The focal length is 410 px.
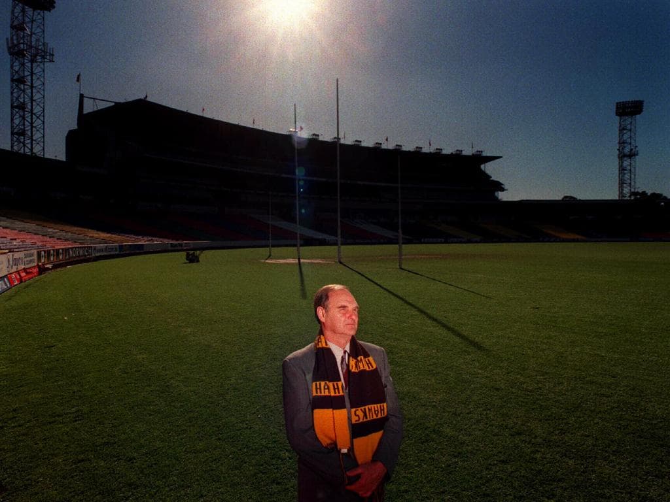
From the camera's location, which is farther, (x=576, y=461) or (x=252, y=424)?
(x=252, y=424)

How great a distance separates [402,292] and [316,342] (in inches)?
444

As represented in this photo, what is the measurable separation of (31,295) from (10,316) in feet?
11.0

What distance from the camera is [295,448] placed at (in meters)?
2.27

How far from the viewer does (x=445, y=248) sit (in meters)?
47.3

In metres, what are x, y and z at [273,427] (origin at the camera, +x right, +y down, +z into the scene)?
(-0.64, 1.83, 4.30)

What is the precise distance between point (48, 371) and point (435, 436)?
5467 mm

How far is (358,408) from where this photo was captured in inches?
90.9

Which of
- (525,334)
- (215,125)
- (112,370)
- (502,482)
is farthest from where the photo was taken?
(215,125)

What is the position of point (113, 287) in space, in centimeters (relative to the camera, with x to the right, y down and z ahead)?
(-768, 128, 1434)

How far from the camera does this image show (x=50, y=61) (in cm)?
5219

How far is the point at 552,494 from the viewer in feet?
10.3

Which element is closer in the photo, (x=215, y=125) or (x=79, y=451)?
(x=79, y=451)

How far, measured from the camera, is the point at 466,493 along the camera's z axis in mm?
3150

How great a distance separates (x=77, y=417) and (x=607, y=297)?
42.9 ft

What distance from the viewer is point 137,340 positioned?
24.8ft

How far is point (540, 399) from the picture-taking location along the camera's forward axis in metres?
4.86

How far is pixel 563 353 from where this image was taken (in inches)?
259

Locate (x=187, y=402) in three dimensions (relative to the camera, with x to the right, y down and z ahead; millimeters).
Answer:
(-1742, 1789, 4883)

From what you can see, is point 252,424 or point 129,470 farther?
point 252,424

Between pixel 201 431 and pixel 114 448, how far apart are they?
770mm

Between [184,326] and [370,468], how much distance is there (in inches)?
289

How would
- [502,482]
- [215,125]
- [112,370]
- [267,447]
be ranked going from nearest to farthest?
1. [502,482]
2. [267,447]
3. [112,370]
4. [215,125]
